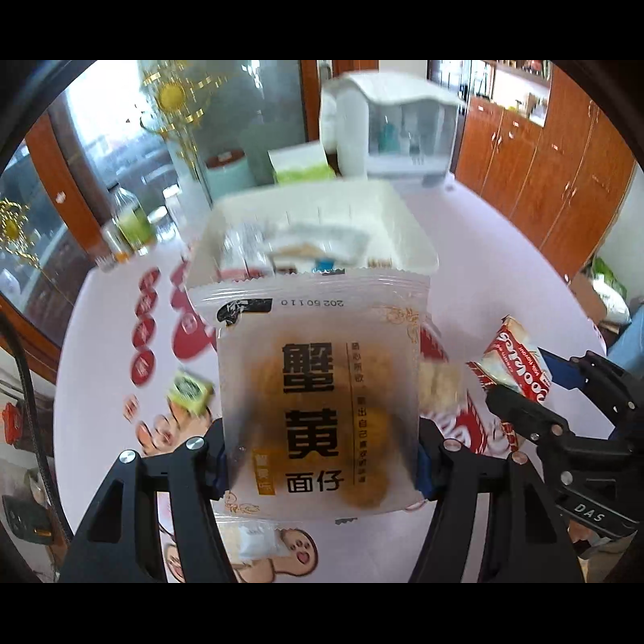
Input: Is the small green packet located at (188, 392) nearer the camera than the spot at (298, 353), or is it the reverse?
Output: the spot at (298, 353)
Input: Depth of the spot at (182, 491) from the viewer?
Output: about 0.053 meters
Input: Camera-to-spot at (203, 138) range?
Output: about 0.390 meters
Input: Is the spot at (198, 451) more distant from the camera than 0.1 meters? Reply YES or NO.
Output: NO
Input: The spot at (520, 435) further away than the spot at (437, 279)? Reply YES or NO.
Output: NO
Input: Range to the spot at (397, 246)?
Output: about 0.382 meters
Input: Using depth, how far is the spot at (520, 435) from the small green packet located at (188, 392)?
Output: about 0.326 meters
